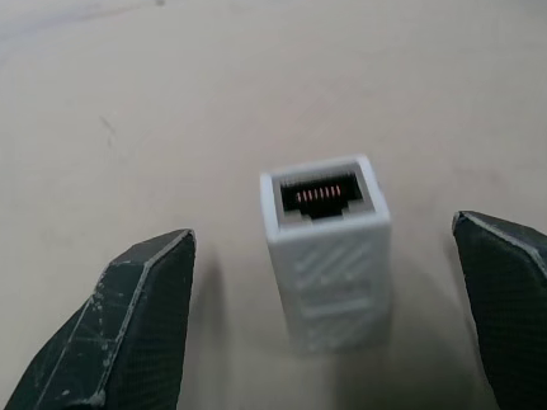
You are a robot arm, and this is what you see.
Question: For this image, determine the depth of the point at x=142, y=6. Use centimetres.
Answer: 23.1 cm

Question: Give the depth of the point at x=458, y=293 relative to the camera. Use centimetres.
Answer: 10.3 cm

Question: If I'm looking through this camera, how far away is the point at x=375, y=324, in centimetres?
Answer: 9.6 cm

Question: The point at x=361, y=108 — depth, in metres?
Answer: 0.151 m

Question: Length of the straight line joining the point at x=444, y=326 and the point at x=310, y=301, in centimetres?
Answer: 2.9 cm

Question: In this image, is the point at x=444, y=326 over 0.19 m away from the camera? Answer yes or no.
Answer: no

